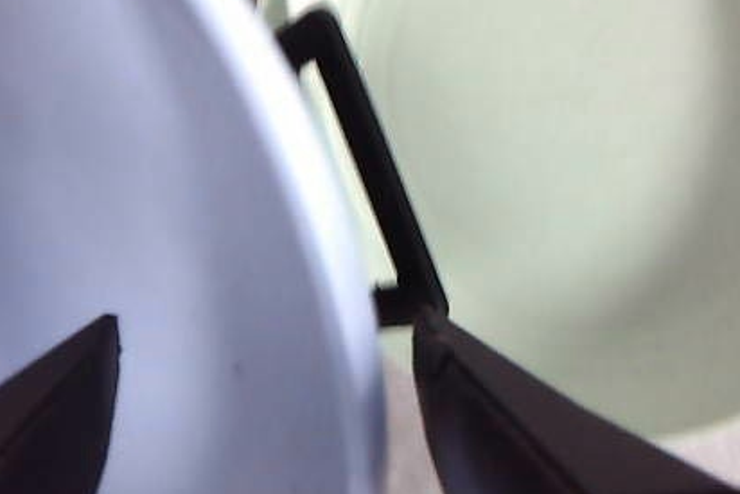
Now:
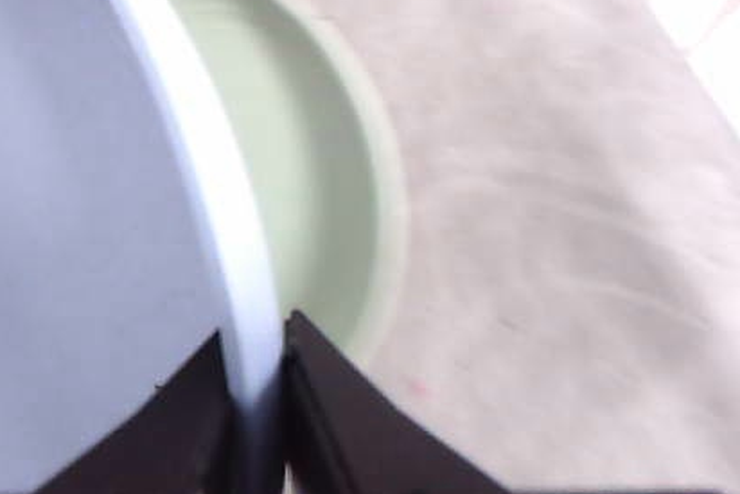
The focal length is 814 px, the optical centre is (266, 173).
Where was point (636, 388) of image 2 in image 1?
out of view
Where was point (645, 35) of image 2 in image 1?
out of view
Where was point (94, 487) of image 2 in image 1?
on the gripper
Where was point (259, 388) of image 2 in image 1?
on the gripper
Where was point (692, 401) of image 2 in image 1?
out of view
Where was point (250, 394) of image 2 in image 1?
on the gripper
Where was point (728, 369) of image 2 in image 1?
out of view
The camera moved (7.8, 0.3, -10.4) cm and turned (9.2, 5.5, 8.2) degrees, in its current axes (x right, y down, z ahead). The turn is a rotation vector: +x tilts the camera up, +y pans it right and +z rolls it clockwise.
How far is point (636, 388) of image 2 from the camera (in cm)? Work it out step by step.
Match in image 1: out of view, so can't triangulate
Depth by eye: about 56.2 cm
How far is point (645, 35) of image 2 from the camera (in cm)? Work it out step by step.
Match in image 1: out of view, so can't triangulate
Depth by eye: about 74.5 cm
